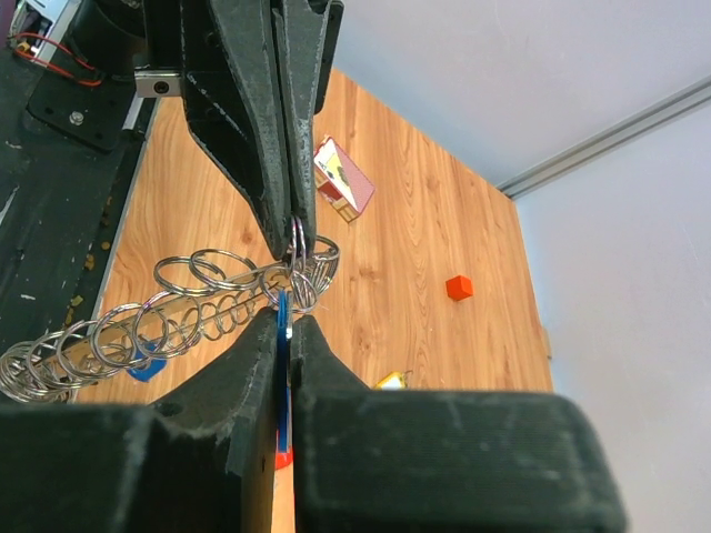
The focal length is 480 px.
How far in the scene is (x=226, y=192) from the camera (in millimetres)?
459

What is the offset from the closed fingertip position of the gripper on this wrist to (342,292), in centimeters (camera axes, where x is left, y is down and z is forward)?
(-0.6, 1.2, 37.8)

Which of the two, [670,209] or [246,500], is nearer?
[246,500]

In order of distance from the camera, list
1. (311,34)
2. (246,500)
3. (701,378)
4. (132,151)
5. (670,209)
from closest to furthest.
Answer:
1. (246,500)
2. (311,34)
3. (132,151)
4. (701,378)
5. (670,209)

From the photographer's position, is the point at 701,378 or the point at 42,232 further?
the point at 701,378

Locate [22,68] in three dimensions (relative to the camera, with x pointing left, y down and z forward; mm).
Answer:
(263, -157, 348)

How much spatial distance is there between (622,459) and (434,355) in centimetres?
33.5

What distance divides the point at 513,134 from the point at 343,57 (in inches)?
13.73

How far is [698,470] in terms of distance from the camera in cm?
64.7

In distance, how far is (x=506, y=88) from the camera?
80.4cm

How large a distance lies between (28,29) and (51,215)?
0.171 m

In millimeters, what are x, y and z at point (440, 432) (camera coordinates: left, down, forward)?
(-6, 11, 33)

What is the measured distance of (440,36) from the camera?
72.2 cm

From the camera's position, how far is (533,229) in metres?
0.950

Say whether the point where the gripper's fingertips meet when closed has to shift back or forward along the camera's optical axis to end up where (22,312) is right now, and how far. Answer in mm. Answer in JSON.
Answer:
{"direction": "forward", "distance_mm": 147}

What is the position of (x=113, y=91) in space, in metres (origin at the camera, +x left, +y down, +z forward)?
(0.213, -0.155, 0.398)

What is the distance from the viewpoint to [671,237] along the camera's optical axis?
771mm

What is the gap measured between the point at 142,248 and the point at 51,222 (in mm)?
70

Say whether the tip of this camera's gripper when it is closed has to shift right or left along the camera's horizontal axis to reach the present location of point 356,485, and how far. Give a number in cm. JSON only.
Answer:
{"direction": "right", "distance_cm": 2.2}

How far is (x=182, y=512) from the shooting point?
0.139 feet

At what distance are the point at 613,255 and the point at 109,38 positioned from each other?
78.9 centimetres

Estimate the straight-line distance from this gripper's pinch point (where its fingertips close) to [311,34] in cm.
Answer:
9.0

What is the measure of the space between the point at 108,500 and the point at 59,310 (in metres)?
0.342

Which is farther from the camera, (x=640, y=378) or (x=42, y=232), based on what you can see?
(x=640, y=378)

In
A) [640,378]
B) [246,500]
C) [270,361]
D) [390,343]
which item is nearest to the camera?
[246,500]

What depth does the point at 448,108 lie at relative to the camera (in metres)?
0.836

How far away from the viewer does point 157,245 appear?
1.256 ft
